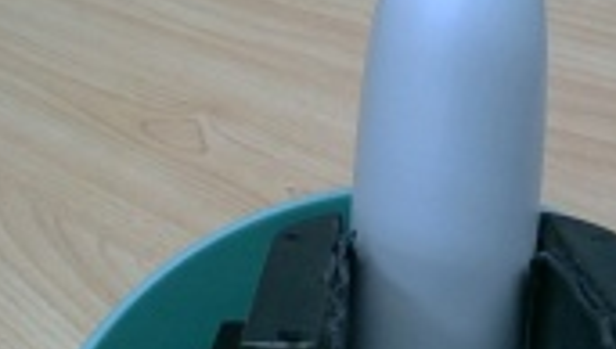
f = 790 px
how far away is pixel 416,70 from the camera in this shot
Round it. roughly 9 centimetres
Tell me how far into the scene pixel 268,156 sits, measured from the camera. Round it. roughly 28 centimetres
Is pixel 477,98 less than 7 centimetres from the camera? no
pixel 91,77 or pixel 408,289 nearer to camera pixel 408,289
